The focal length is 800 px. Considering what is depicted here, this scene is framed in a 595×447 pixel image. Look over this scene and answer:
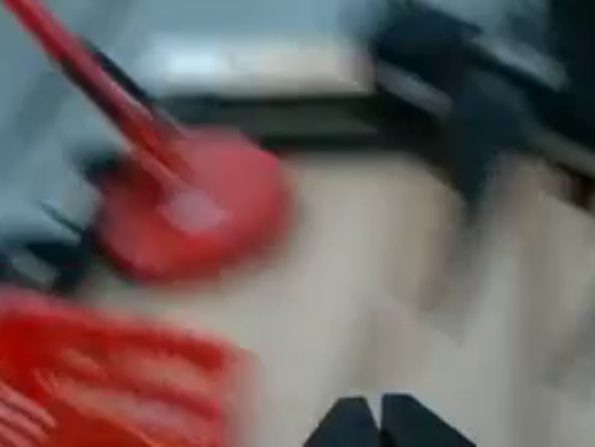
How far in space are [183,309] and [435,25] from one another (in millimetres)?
322

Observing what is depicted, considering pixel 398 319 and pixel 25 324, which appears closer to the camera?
pixel 25 324

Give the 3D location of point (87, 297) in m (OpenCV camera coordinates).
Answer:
(-0.149, 0.053, 0.567)

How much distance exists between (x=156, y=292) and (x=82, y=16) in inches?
97.25

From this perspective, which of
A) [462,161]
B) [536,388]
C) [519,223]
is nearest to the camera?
[462,161]

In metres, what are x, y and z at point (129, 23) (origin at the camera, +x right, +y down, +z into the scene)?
(-0.560, -0.661, 2.732)

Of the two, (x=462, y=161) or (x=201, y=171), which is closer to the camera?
(x=462, y=161)

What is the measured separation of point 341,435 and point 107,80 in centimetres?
49.3

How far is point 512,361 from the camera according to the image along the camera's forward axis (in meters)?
0.466

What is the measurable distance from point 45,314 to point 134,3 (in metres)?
2.712

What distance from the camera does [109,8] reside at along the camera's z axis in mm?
2835

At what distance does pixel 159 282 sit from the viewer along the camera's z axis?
566 mm

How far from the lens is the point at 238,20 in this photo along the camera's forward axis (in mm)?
2602

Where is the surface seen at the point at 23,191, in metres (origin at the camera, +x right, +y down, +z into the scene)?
(-0.722, -0.081, 2.124)

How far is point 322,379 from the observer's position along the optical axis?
48.1cm

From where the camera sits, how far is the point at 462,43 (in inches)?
10.77

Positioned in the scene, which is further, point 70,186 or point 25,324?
point 70,186

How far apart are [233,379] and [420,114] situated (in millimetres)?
120

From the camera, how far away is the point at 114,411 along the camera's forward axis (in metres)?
0.293

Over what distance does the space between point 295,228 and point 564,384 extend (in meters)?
0.224

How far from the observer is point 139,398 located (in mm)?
286

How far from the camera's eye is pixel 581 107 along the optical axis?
265 millimetres

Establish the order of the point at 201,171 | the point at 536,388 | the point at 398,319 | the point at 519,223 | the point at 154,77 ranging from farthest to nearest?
the point at 154,77, the point at 201,171, the point at 519,223, the point at 398,319, the point at 536,388
